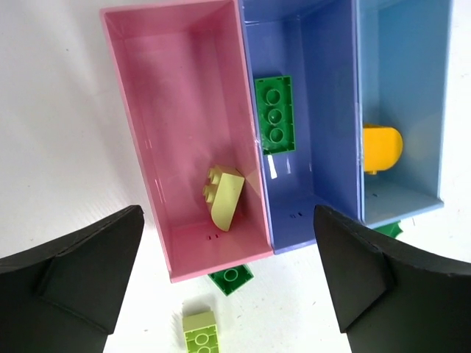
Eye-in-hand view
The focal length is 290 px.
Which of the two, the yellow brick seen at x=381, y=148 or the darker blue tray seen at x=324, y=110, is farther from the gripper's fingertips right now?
yellow brick
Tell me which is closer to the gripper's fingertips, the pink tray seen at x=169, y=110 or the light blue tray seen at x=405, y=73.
pink tray
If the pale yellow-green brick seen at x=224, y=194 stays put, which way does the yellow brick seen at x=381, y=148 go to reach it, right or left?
left
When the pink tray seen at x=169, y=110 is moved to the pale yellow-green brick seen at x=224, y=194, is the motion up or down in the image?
down
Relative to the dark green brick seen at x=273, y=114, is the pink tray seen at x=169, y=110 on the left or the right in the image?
left
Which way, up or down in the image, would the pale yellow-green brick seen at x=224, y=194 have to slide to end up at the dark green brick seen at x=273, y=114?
up
